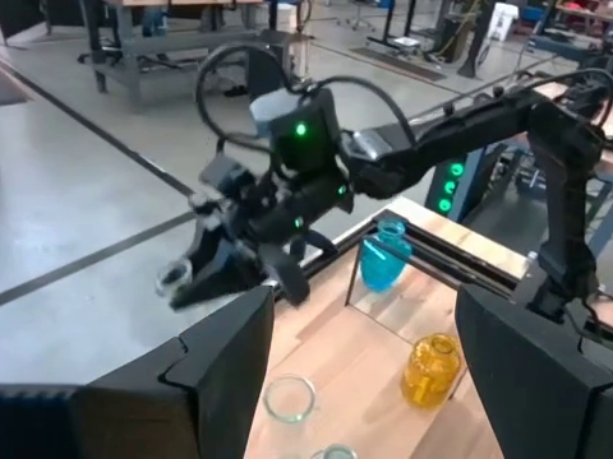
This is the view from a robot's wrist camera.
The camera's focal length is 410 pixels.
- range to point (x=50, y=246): 2.054 meters.
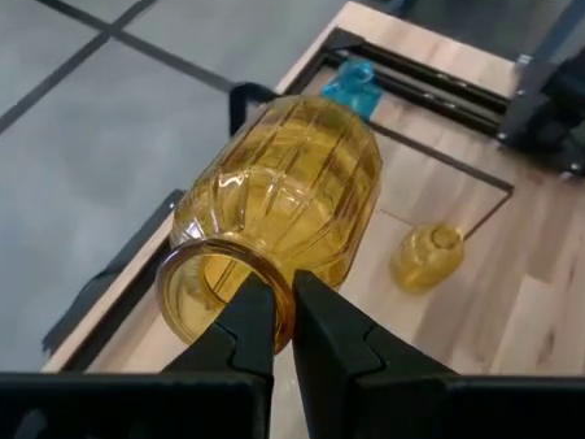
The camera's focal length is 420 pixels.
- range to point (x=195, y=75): 1.888 meters.
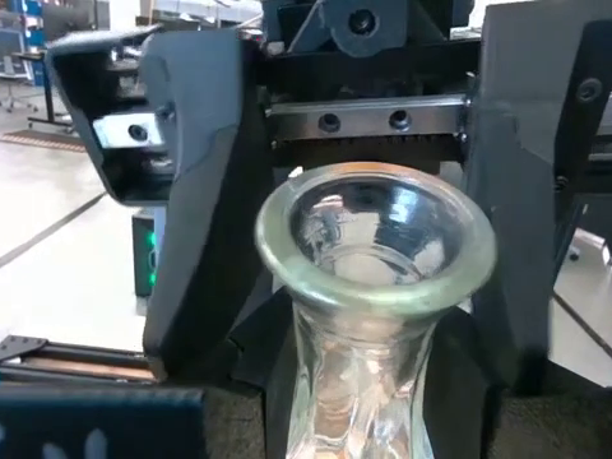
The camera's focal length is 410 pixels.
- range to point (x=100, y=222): 3.229 meters.
